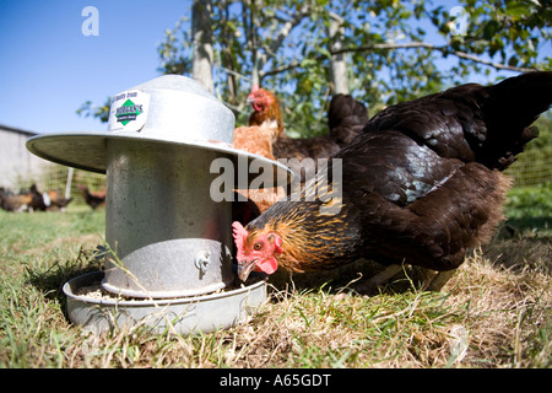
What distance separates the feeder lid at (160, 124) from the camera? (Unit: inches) Along the camera's viewing axis, the feeder lid at (160, 124) is 22.8 in out.
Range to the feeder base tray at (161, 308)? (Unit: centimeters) The z-distance from the camera to the feeder base tray at (161, 308) is 54.1 cm.
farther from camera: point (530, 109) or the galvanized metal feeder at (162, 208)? Depth comparison of point (530, 109) and the galvanized metal feeder at (162, 208): the farther is point (530, 109).
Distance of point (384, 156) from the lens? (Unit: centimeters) The z-distance from the camera to point (384, 156) is 70.2 cm.
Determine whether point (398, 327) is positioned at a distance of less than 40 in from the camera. yes
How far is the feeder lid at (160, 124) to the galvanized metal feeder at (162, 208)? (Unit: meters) The Euclidean distance from the feeder lid at (160, 124) to the galvanized metal feeder at (162, 208) measures 0.127 m.
